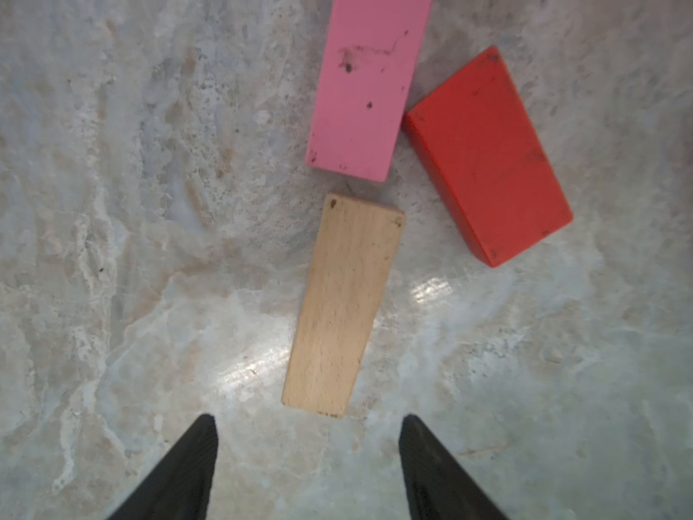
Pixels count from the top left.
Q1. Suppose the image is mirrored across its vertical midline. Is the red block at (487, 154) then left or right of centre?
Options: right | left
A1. left

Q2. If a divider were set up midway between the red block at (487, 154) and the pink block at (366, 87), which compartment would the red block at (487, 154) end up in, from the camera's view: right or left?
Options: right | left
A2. right

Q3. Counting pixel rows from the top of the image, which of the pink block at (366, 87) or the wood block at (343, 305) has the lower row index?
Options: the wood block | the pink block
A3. the pink block

